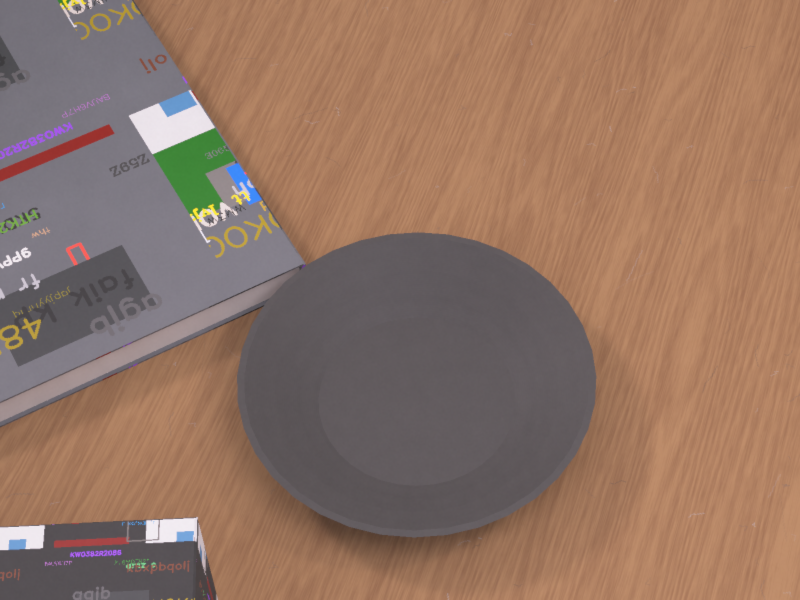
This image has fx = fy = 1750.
### What depth would a depth sensor at the camera report for the plate located at x=416, y=384 in centimetres?
73.7 cm

### what depth is the spot at pixel x=10, y=100 at
Measure in centimetres.
81.4 cm

### If I drew a straight line from the plate located at x=416, y=384 to the spot at pixel x=292, y=143, how long would it be in centimetres?
14.8 cm

### Give the 3D distance separating the spot at pixel x=111, y=94 and the spot at pixel x=113, y=592. Measure in centimetres.
29.0 cm

### If you measured straight from the spot at pixel x=345, y=74 to the spot at pixel x=137, y=144 with a ruler, what would you get in centimetres?
11.1 cm

### the spot at pixel x=314, y=336 further than 120 cm from cam
Write 1 for yes and 0 for no.
0

### Which of the spot at pixel x=111, y=94 and the spot at pixel x=113, y=592 is at the front, depth-wise?
The spot at pixel x=113, y=592

